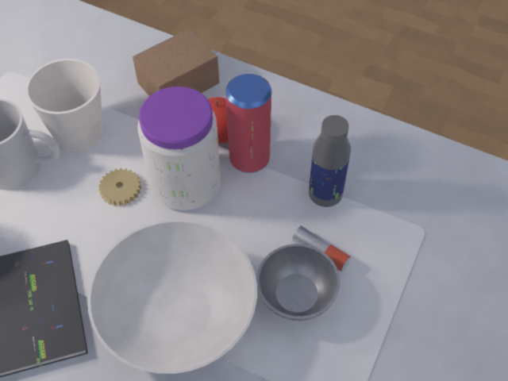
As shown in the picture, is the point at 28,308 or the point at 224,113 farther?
the point at 224,113

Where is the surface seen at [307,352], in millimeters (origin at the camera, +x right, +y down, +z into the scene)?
(59, 177, 776)

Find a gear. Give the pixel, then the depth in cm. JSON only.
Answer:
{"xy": [123, 192], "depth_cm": 88.3}

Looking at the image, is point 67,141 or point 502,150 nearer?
point 67,141

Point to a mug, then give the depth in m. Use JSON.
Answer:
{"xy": [20, 148], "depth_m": 0.855}

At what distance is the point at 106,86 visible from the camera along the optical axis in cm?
99.7

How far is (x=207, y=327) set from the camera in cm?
78.8

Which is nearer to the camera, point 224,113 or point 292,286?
point 292,286

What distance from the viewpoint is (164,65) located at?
944 mm

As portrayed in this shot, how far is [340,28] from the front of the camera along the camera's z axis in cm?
236.1

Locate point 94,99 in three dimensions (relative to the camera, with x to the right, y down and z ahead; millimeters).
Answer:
(-194, -111, 864)

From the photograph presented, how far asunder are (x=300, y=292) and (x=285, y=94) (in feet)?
1.000

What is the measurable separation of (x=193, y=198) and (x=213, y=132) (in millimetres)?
98

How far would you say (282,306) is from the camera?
2.632 ft

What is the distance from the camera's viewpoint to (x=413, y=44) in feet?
7.607

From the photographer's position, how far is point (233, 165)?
2.980 ft

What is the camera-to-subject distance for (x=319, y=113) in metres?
0.967

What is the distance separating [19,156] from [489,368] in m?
0.595

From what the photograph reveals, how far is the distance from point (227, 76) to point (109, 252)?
13.47 inches
